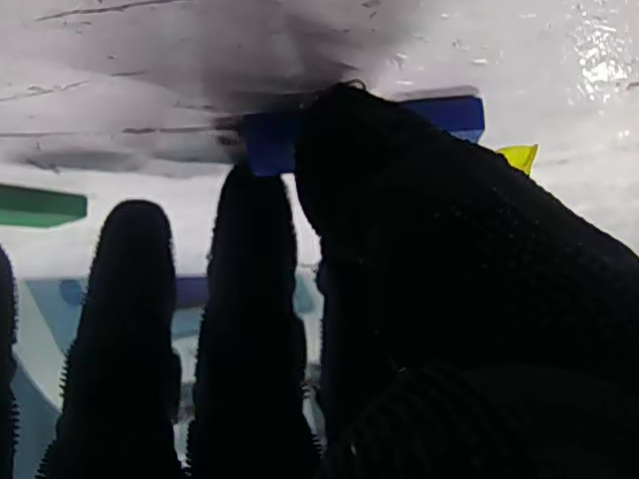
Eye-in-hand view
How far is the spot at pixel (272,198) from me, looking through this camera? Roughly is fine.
11 centimetres, roughly.
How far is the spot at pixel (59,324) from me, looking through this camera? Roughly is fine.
59 centimetres, roughly.
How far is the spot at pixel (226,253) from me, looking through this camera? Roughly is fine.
11 centimetres, roughly.
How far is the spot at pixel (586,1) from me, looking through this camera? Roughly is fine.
8 centimetres, roughly.
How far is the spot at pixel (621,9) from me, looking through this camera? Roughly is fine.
9 centimetres, roughly.
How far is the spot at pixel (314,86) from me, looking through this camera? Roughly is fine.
10 centimetres, roughly.
